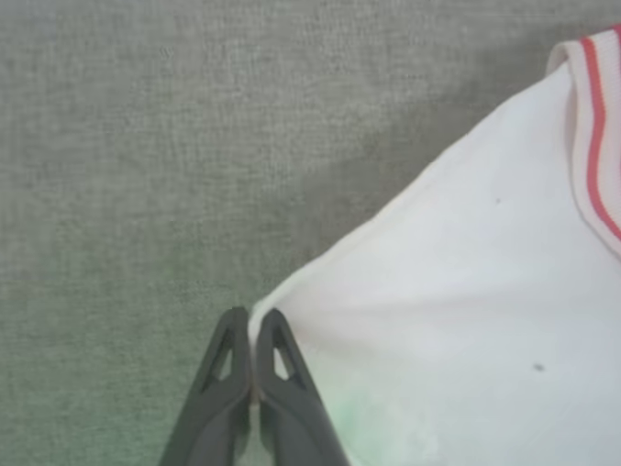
Point (x=2, y=249) appears at a camera distance of 12.3 cm.
Point (x=178, y=138) is at a depth of 13.6 cm.
Point (x=182, y=366) has a depth from the camera of 12.4 cm.
The camera is separated from point (x=6, y=435) by 11.5 cm.
A string stretched from point (x=45, y=440) to point (x=2, y=249) would measure 5.7 cm.
Point (x=167, y=121) lies at roughly 13.6 cm from the camera.
Looking through the camera, point (x=45, y=440) is about 11.6 cm away.
